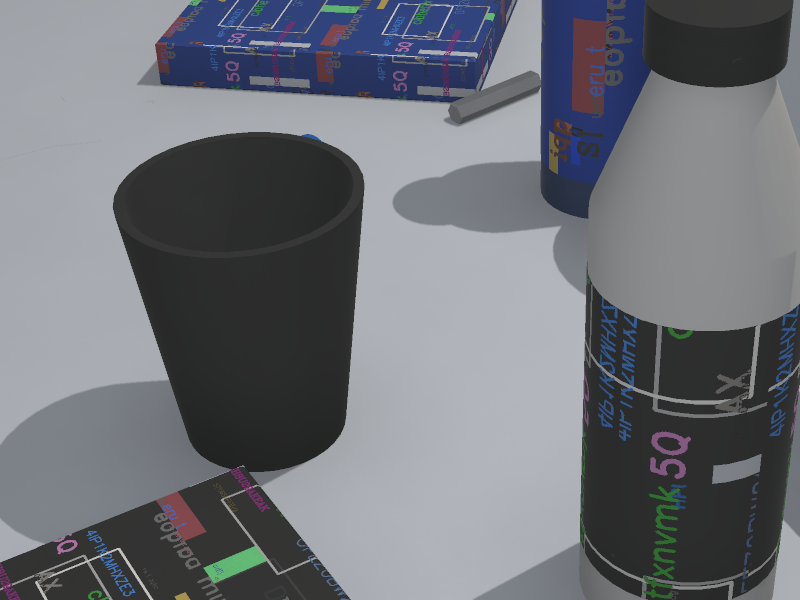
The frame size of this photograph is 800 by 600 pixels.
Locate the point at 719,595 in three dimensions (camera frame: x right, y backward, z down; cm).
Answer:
(7.9, -37.5, 7.3)

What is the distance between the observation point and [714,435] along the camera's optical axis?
1.135ft

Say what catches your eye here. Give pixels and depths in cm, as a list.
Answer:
- cup (255, 307): 40.7 cm

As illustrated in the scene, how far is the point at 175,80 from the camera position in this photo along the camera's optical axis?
667 mm

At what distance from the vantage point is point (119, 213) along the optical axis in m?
0.417

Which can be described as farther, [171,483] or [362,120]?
[362,120]

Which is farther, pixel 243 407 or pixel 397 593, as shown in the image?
pixel 243 407

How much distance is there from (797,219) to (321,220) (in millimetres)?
167

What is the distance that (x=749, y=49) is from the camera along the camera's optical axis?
1.001ft

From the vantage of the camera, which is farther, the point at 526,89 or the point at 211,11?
the point at 211,11

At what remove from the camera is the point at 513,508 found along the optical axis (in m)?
0.431

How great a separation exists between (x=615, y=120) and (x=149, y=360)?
18.2 centimetres

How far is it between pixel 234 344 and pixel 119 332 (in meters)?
0.109

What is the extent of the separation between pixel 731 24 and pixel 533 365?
0.200 meters

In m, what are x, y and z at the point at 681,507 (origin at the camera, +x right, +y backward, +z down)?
(0.066, -0.359, 0.049)

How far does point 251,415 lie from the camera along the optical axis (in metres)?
0.433

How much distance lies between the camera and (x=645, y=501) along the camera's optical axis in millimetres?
362

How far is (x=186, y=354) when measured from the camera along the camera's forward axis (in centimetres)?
42.4
